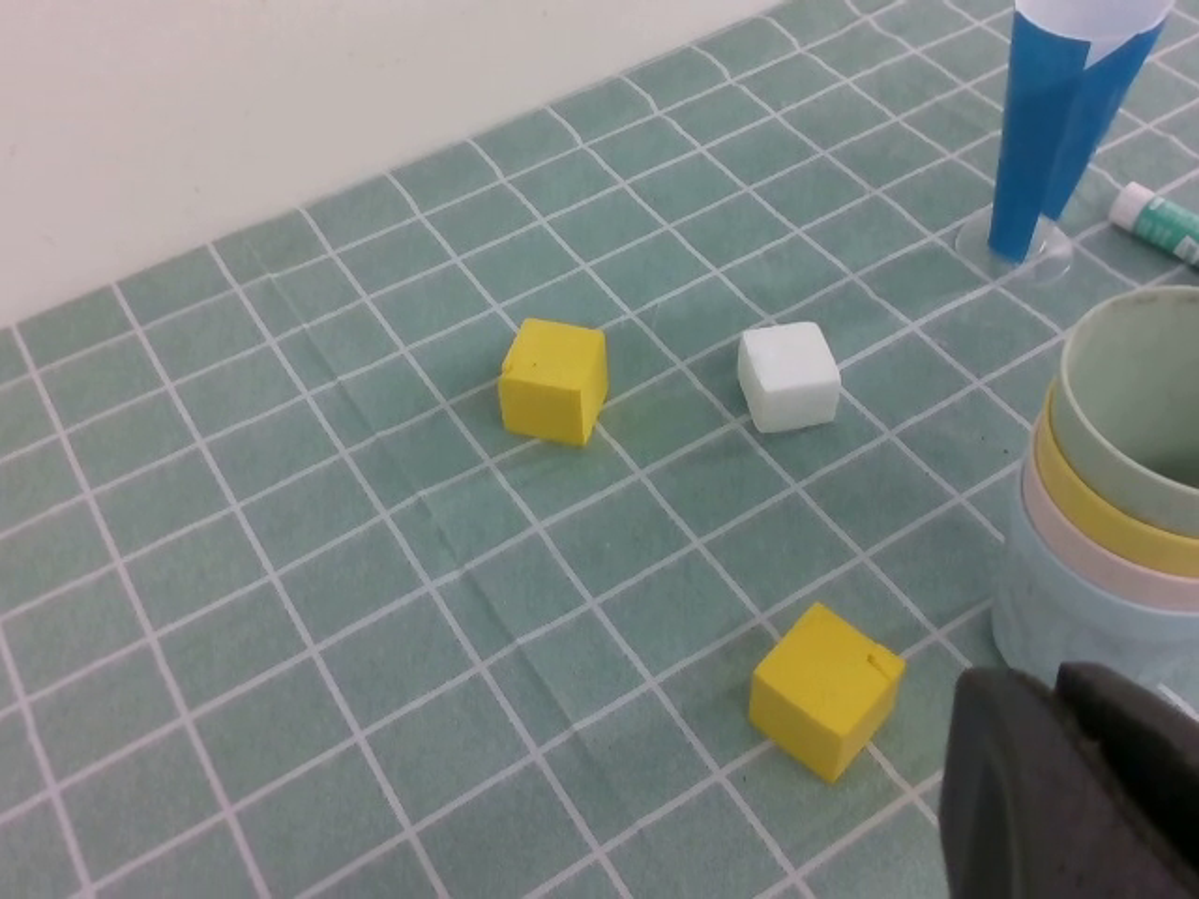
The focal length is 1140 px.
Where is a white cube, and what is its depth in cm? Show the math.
Position in the image: (789, 375)
Endpoints: (779, 326), (799, 427)
Span in pixels = √((799 − 779)² + (427 − 326)²) = 103 px
Physical span ≈ 4.3 cm
Distance from the camera = focal length × physical span ÷ span in pixels = 1140 × 4.3 ÷ 103 = 47.6 cm
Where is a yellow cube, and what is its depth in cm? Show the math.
Position in the image: (827, 684)
Endpoints: (780, 746), (864, 636)
Span in pixels = √((864 − 780)² + (746 − 636)²) = 138 px
Physical span ≈ 4.7 cm
Distance from the camera = focal length × physical span ÷ span in pixels = 1140 × 4.7 ÷ 138 = 38.8 cm
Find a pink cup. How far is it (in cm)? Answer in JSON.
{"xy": [1138, 585], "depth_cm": 32.1}
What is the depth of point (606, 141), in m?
0.628
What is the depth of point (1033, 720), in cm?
10.0
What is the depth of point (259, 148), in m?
0.572
